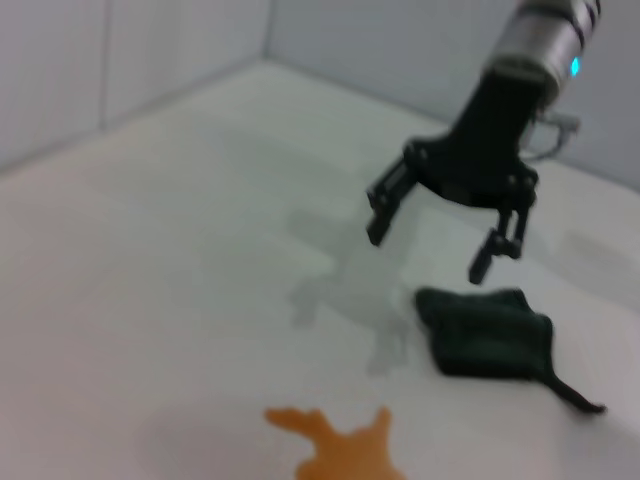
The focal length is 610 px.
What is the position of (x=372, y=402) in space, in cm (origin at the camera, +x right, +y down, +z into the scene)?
(4.0, 10.9, 41.6)

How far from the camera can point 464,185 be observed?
39.1 cm

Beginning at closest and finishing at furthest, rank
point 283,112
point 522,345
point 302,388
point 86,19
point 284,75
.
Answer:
point 302,388, point 522,345, point 86,19, point 283,112, point 284,75

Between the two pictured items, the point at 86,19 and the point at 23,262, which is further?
the point at 86,19

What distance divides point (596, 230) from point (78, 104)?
0.58 metres

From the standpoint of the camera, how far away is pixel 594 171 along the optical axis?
85.8 centimetres

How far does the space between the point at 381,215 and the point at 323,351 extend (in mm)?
119

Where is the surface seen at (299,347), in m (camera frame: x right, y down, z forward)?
(-0.010, 0.076, 0.441)

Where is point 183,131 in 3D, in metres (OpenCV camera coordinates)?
(-0.144, -0.123, 0.675)

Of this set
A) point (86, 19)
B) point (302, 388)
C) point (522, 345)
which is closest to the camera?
point (302, 388)

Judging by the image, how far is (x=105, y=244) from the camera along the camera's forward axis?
0.48 metres

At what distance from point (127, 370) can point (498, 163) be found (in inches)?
10.62

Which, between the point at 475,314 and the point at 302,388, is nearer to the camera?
the point at 302,388

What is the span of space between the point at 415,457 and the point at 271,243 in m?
0.23

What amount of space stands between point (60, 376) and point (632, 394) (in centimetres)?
42.7

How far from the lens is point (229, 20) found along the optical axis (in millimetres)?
784

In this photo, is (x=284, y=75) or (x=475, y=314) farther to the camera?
(x=284, y=75)

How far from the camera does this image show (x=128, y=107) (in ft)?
2.15

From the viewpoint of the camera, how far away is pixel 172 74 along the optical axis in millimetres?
711

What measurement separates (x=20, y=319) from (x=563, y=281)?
485mm

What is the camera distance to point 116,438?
34.7cm

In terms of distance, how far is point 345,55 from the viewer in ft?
2.92

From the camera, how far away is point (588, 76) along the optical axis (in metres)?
0.80
